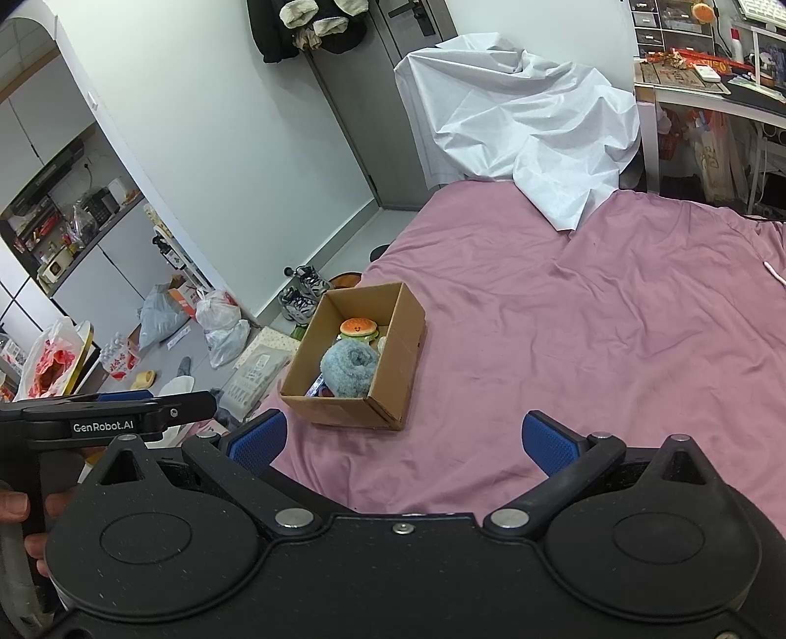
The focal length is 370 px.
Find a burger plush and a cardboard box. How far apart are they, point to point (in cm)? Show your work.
Burger plush: pixel (360, 328), depth ~ 59.7 cm
Cardboard box: pixel (393, 354), depth ~ 48.0 cm
Offset across the image ~ 6.6 cm
Depth offset = 59.7 - 48.0 = 11.7 cm
Total distance = sqrt(offset across the image**2 + depth offset**2) = sqrt(6.6**2 + 11.7**2) = 13.4 cm
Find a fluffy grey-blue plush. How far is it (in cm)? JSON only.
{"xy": [348, 369], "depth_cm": 46.2}
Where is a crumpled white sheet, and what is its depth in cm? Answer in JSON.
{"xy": [531, 133], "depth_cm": 78.7}
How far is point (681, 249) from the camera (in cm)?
46.7
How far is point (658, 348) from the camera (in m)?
0.387
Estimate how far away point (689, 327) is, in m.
0.388
